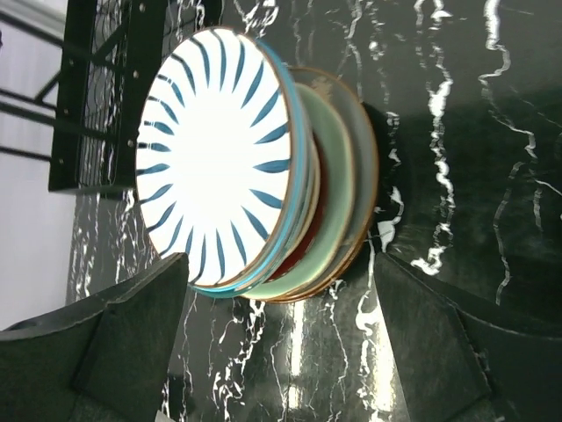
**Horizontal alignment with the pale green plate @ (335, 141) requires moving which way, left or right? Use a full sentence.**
To line up with the pale green plate @ (335, 141), the gripper must shift right.

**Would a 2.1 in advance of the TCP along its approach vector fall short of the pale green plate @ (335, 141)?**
Yep

